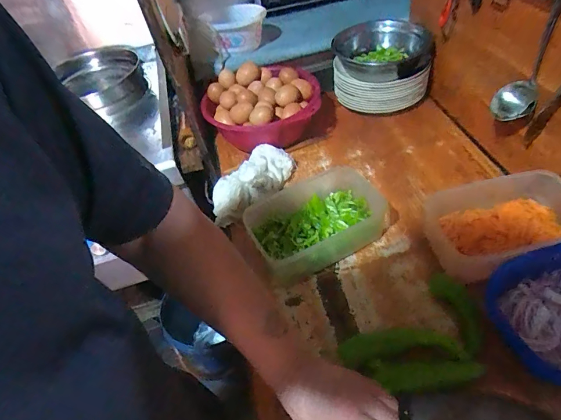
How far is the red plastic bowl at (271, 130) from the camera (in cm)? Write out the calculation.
Opposite edges: (203, 118), (320, 87)
True span: about 27.1 cm
Span in the image = sqrt((320 - 203)^2 + (118 - 87)^2) = 121 px
Focal length: about 360 px
Depth = focal length * true span / span in the image = 360 * 27.1 / 121 = 80.6 cm
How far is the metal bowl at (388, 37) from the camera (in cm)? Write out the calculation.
Opposite edges: (334, 56), (433, 41)
True span: about 22.6 cm
Span in the image = sqrt((433 - 334)^2 + (56 - 41)^2) = 100 px
Depth = focal length * true span / span in the image = 360 * 22.6 / 100 = 81.4 cm
